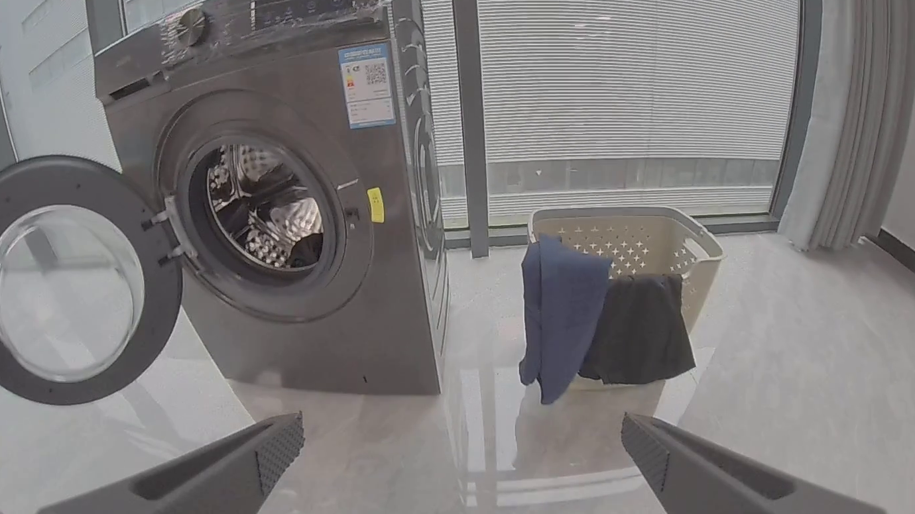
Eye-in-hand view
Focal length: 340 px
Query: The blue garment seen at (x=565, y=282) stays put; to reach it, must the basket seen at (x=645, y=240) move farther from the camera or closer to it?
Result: Closer.
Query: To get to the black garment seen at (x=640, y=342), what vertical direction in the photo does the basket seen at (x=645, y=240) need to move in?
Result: Down.
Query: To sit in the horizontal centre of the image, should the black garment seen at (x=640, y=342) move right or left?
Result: Left.
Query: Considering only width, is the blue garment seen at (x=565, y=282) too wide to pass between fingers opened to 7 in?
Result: No.
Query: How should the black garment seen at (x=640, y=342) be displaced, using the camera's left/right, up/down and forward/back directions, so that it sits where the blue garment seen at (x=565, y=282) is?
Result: Left 6.3 in / up 4.6 in / back 1.3 in.
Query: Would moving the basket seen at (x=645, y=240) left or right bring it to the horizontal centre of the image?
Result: Left.
